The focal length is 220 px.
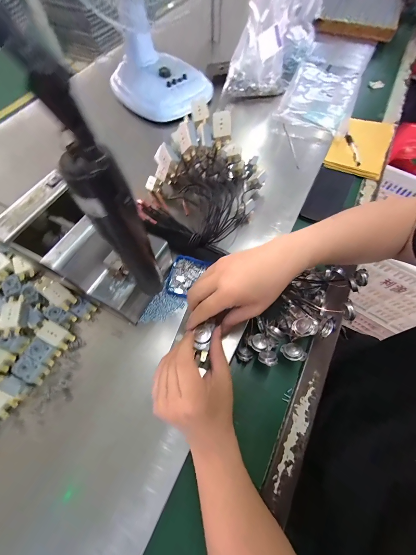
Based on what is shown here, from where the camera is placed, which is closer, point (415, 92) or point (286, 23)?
point (286, 23)

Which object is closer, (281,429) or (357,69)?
(281,429)

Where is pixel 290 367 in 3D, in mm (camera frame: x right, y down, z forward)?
(133, 145, 358)

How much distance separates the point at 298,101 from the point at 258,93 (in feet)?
0.406

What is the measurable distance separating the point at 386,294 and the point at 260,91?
74.0 centimetres

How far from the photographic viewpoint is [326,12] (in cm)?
123.3

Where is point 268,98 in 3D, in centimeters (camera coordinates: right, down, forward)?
(17.5, -51.7, 64.5)

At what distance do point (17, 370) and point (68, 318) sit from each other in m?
0.091

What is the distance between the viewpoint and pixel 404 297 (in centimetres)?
70.6

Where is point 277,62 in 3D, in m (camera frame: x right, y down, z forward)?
(0.204, -0.633, 0.657)

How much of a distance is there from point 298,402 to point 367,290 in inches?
25.03

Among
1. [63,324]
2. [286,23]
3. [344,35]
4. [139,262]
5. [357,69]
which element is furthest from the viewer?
[344,35]

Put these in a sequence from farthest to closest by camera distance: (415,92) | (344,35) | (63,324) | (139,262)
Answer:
(415,92)
(344,35)
(63,324)
(139,262)

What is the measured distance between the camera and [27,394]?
1.040ft

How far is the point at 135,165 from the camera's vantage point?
2.124 ft

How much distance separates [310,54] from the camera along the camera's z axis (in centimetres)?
72.1

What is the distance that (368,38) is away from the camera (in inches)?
31.95

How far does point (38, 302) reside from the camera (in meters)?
0.372

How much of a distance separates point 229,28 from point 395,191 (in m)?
1.032

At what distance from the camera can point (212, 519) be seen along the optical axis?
24.1 centimetres

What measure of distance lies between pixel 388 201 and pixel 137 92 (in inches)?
26.07

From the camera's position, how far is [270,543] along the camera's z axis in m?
0.241

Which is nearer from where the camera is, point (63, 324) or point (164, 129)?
point (63, 324)
